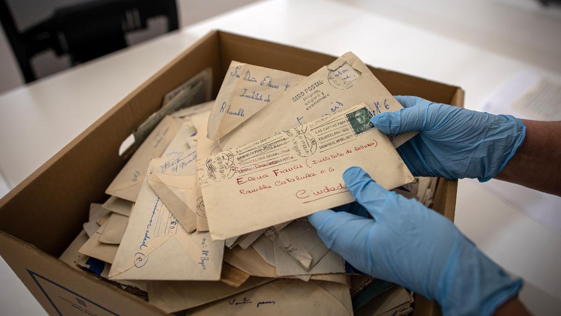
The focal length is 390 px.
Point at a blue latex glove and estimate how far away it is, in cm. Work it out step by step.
Location: (412, 248)
Endpoints: (320, 211), (508, 298)
Apparent span = √((508 - 320)² + (298 - 211)²) = 207 px
Real span ≈ 14.9 cm
Depth = focal length · real span / apparent span = 390 · 14.9 / 207 = 28.1 cm
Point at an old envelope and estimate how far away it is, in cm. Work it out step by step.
Location: (294, 172)
Endpoints: (205, 203), (389, 140)
Apparent span = √((389 - 205)² + (203 - 140)²) = 194 px
Real span ≈ 16.1 cm
Depth = focal length · real span / apparent span = 390 · 16.1 / 194 = 32.4 cm
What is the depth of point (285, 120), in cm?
36.2
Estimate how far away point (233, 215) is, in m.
0.306
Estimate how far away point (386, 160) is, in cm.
32.7
